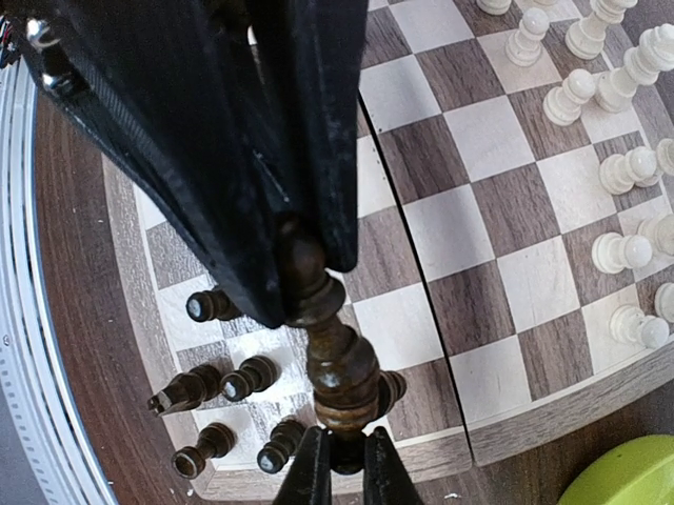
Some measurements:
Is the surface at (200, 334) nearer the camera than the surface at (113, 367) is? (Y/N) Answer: Y.
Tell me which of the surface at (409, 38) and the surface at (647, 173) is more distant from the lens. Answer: surface at (409, 38)
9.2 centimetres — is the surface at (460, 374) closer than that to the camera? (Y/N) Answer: N.
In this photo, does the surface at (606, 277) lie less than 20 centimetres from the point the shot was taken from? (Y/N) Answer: Y.
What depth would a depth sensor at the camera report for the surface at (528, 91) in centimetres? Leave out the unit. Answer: 12.6
